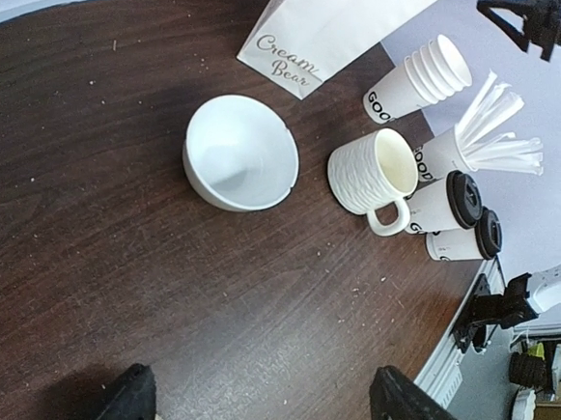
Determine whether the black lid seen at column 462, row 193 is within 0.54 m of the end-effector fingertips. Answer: Yes
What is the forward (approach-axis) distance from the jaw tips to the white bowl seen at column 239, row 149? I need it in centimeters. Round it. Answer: 28 cm
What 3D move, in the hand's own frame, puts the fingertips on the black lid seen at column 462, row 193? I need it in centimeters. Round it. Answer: 28 cm to the right, 5 cm down and 31 cm forward
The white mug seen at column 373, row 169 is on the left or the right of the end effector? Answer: Right
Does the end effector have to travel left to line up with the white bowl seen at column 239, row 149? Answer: Yes
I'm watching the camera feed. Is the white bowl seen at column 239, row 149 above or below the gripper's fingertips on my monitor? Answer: Above
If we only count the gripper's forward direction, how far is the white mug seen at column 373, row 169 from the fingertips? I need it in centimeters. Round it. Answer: 29 cm
